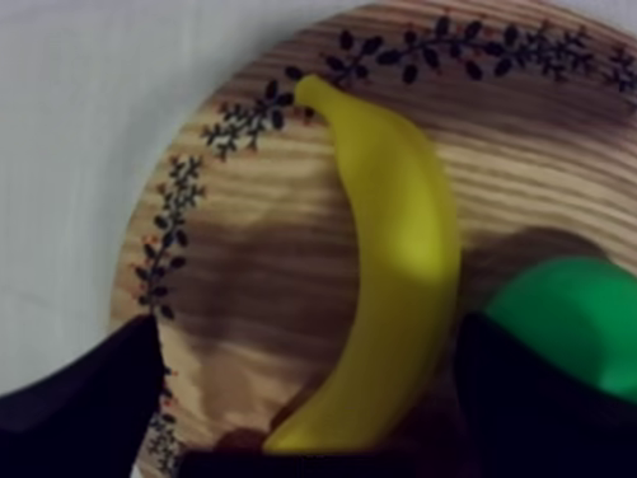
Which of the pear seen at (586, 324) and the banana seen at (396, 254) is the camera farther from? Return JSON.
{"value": "banana"}

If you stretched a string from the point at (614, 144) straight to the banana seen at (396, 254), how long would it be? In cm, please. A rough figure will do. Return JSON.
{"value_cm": 9}

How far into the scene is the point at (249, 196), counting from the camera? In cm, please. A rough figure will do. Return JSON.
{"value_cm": 19}

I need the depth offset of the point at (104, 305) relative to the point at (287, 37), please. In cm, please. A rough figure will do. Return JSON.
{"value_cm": 4}

